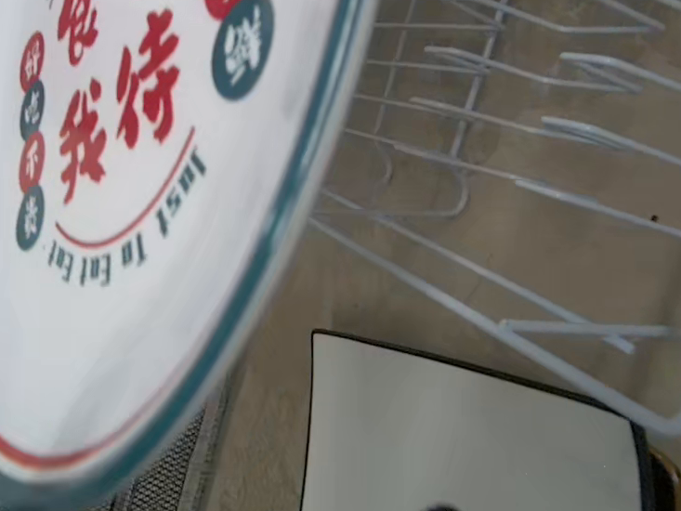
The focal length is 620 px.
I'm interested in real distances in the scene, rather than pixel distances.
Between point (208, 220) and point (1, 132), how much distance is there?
118 mm

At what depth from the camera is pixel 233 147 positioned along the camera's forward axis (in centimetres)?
10.0

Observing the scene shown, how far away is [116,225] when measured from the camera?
0.126 m

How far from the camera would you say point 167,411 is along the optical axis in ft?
0.275

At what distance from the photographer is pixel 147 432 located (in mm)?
85

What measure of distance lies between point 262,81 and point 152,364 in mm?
45

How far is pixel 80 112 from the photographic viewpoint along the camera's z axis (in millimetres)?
144

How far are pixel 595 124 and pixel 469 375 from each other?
139 mm

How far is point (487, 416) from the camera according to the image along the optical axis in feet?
1.110

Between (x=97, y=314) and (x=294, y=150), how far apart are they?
0.226 ft

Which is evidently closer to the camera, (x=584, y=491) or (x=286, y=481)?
(x=584, y=491)

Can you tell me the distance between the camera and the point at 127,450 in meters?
0.088

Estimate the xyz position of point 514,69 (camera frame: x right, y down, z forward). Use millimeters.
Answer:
(96, -104, 395)

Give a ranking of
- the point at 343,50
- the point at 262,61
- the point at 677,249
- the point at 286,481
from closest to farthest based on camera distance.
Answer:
the point at 343,50 → the point at 262,61 → the point at 677,249 → the point at 286,481

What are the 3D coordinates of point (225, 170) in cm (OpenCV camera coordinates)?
(-2.0, -1.3, 10.1)

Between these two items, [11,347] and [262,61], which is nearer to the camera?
[262,61]

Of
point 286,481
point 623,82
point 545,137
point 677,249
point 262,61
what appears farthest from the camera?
point 286,481

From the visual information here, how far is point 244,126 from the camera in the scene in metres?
0.099

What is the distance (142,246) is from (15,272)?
60mm

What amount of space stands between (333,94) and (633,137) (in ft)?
1.002

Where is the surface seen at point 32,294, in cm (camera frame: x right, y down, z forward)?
(-7.7, 1.0, 14.4)

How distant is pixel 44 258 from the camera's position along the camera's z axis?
146 millimetres

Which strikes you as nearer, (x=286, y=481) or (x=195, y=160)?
(x=195, y=160)
